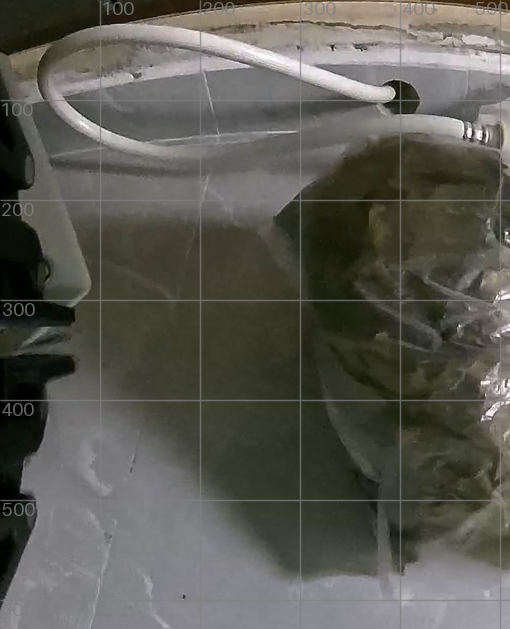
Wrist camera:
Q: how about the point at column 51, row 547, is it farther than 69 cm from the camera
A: No
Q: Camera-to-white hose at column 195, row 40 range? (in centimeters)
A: 36.2 cm
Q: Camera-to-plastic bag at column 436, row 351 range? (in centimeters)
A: 21.6 cm
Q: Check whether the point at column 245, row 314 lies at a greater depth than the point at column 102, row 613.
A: Yes
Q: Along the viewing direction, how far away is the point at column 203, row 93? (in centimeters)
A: 53.9 cm
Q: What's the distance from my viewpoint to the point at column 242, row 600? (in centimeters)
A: 27.7 cm
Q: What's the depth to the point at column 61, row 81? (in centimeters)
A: 53.8 cm
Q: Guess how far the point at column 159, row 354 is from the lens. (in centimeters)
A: 39.9 cm
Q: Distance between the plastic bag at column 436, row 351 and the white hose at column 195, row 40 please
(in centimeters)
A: 31.5 cm
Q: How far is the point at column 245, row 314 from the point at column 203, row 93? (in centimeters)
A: 29.9 cm
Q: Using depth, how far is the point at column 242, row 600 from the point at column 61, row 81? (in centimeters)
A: 60.3 cm
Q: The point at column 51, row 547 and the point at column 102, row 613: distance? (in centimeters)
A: 6.6 cm
